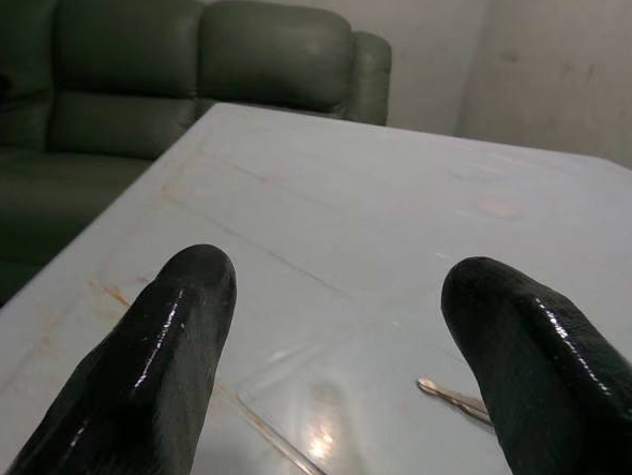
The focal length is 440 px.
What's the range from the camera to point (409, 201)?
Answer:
about 19.4 in
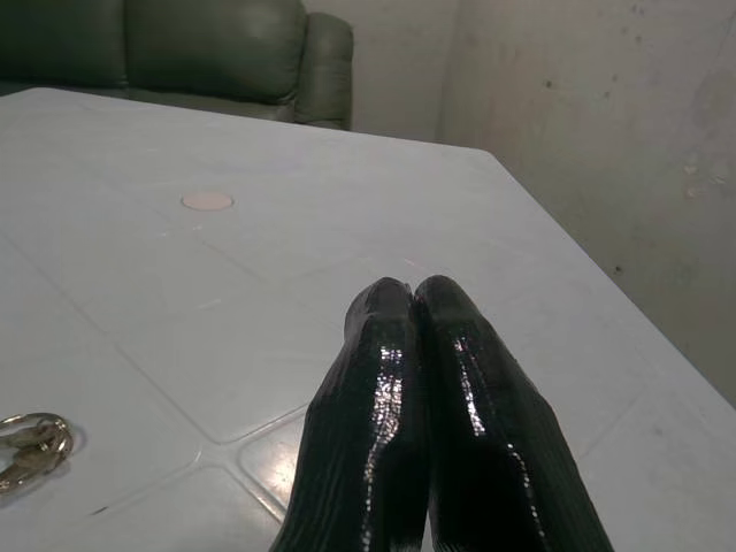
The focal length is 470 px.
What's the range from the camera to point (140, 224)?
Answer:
about 15.5 in
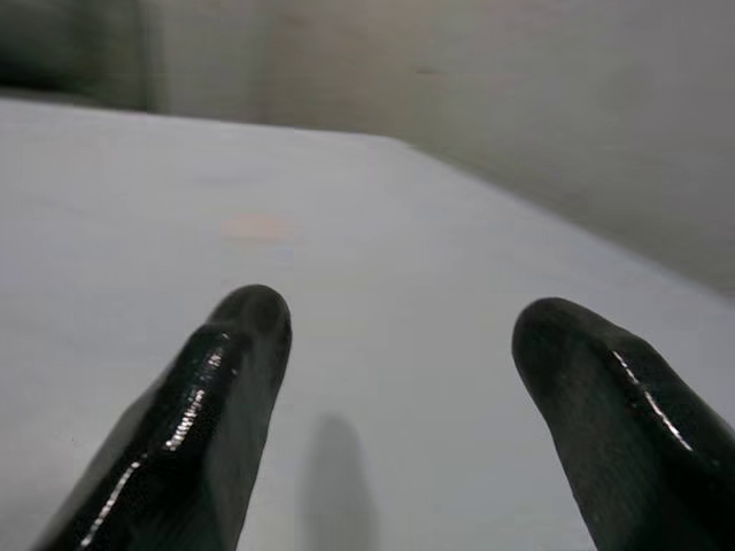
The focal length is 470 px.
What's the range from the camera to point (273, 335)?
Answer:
about 3.4 in
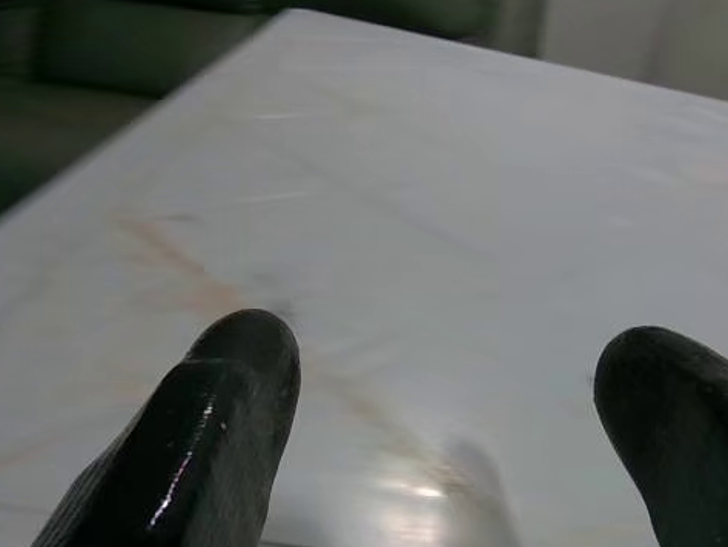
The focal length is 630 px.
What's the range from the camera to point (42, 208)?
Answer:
about 10.5 in
